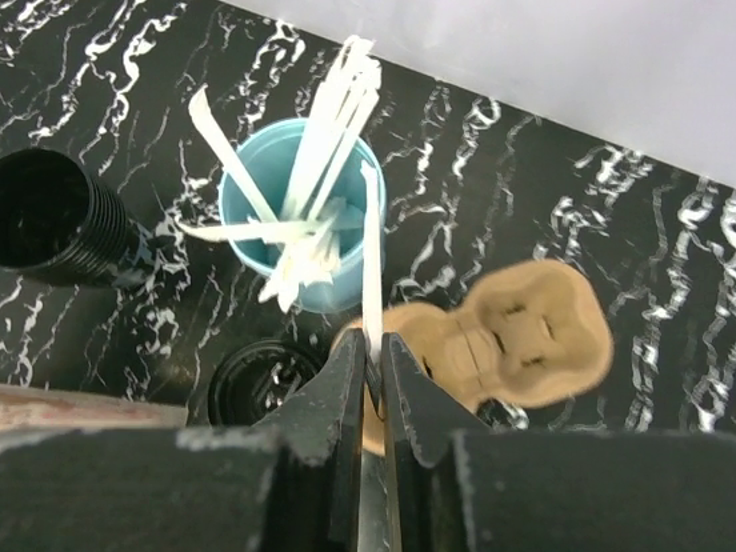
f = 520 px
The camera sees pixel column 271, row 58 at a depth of 52.4 centimetres.
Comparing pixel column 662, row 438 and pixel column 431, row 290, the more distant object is pixel column 431, row 290.
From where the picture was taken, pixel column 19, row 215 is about 38.8 centimetres away.
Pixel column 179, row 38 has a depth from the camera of 53.1 centimetres.
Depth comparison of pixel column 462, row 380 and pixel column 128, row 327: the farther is pixel column 128, row 327.
